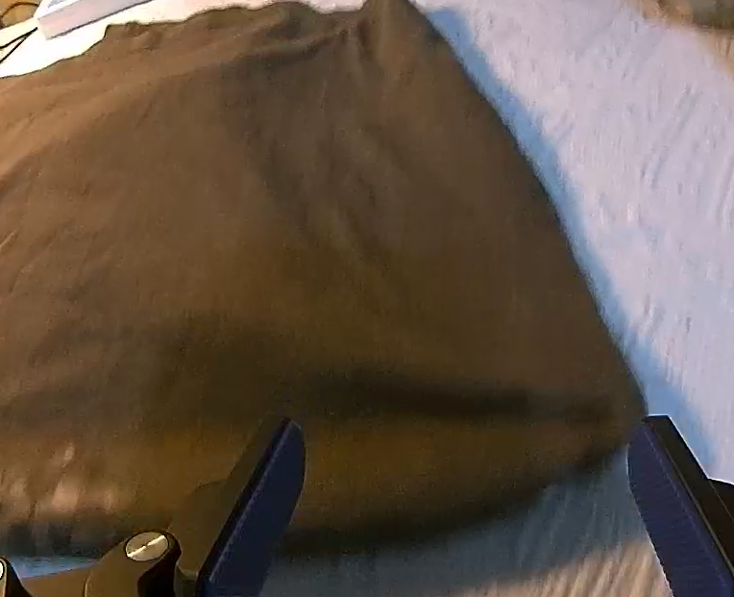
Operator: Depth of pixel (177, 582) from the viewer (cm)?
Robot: The depth is 7.4 cm.
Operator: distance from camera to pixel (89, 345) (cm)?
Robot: Pixel (89, 345) sits about 18.7 cm away.
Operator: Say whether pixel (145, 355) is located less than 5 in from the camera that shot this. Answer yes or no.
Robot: No.
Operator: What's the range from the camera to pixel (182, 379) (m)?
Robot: That's 0.174 m.
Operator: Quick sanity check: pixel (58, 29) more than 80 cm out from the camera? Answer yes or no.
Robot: No.
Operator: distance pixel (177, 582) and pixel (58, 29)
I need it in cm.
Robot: 51.9 cm
